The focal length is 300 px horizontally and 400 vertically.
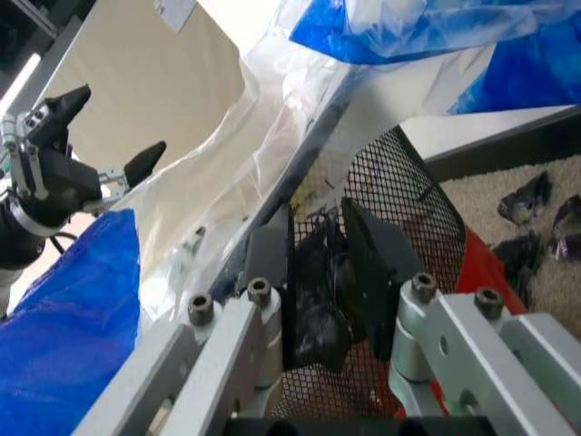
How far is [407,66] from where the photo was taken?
146mm

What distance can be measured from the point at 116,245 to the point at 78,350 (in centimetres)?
4.9

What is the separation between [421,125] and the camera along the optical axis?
1.754ft

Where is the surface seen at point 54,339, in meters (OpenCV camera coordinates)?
(-0.114, 0.044, 0.142)

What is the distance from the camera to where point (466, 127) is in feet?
1.503

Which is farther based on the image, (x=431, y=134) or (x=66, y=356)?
(x=431, y=134)

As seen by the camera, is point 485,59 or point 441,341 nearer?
point 441,341

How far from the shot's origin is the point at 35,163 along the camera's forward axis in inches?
10.92

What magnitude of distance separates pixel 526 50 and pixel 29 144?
0.382m

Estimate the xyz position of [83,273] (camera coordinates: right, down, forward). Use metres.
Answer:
(-0.117, 0.023, 0.167)

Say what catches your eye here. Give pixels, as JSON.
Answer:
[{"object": "crumpled black scrap", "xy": [317, 291]}]

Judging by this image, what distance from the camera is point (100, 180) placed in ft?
1.142

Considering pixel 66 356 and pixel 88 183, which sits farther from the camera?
pixel 88 183

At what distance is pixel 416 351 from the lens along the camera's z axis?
0.088 metres

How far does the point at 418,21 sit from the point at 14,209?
1.247 ft

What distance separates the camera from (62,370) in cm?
13.7

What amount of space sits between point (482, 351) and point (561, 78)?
5.24 inches

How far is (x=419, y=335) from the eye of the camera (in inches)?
3.38
